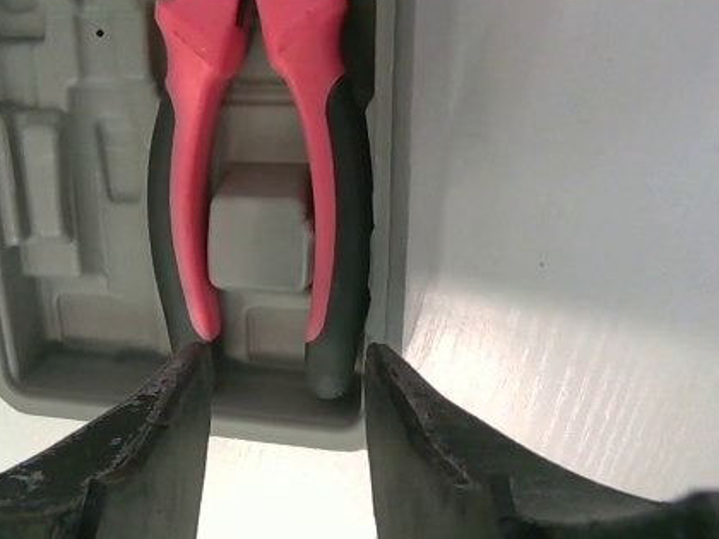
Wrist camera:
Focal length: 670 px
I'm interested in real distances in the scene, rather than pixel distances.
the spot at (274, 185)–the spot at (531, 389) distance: 3.6 in
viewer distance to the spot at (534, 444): 7.8 in
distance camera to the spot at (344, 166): 6.1 in
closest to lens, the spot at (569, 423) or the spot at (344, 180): The spot at (344, 180)
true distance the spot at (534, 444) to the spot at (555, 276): 2.0 in
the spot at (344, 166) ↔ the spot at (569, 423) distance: 3.9 in
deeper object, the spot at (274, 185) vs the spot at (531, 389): The spot at (531, 389)
